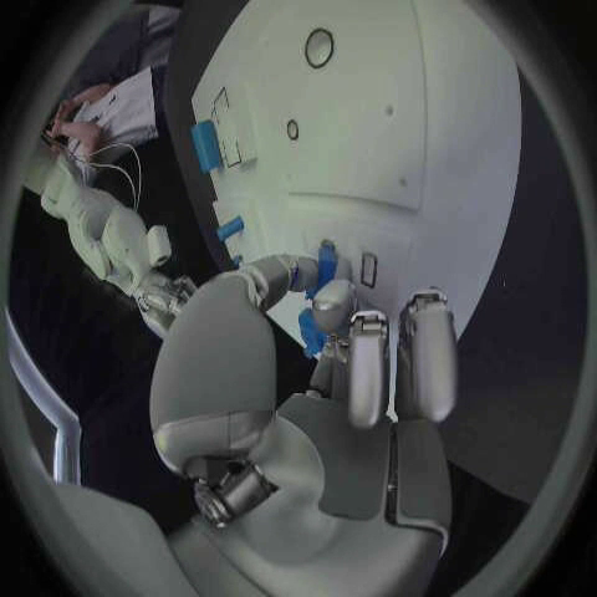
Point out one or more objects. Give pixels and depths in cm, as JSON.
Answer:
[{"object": "small blue peg", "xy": [327, 264], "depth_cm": 12.6}]

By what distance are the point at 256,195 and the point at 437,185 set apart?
17.9cm

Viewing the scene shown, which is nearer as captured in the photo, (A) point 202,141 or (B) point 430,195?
(B) point 430,195

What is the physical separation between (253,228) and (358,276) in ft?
0.503

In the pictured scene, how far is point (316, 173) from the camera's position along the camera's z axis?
0.106m

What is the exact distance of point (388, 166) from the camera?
0.072 m

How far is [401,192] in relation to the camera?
0.074 m

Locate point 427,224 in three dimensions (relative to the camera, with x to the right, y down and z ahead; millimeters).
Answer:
(74, -34, 76)

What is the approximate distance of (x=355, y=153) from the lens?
8.0 cm

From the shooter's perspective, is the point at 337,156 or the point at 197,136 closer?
the point at 337,156

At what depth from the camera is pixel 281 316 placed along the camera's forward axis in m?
0.313

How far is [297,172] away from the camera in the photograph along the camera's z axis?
4.58 inches

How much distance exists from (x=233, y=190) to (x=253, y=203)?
2.20 inches

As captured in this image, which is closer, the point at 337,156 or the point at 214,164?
the point at 337,156

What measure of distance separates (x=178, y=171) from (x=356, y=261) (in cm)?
64.4

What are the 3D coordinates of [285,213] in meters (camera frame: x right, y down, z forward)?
(-0.015, -0.068, 0.157)

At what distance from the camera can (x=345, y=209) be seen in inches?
4.30

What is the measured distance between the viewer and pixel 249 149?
14.0 centimetres
